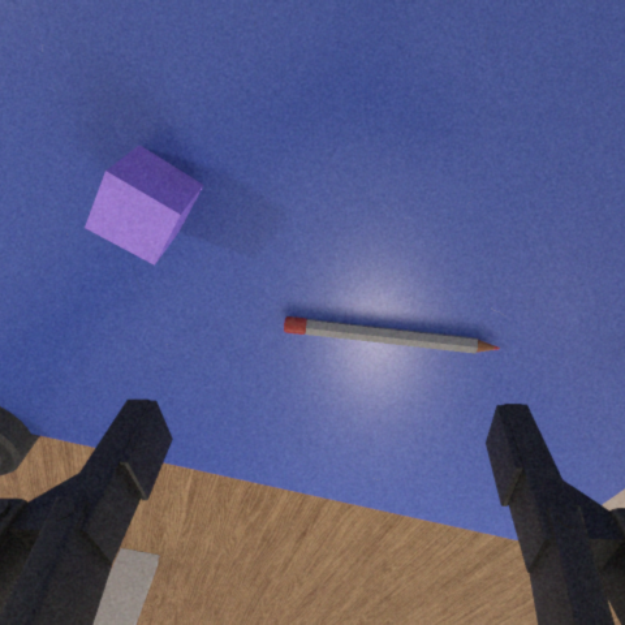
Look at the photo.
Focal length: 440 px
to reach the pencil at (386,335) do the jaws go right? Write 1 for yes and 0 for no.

1

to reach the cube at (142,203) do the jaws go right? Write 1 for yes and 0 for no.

0

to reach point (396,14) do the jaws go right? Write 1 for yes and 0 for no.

1

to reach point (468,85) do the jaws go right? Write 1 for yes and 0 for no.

1

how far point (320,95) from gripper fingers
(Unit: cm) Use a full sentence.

Measured at the fingertips, my distance to point (320,95) is 14.1 cm.

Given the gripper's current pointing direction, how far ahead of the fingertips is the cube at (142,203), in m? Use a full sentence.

Looking down the gripper's axis, the fingertips are behind the cube at (142,203) by 0.096 m.

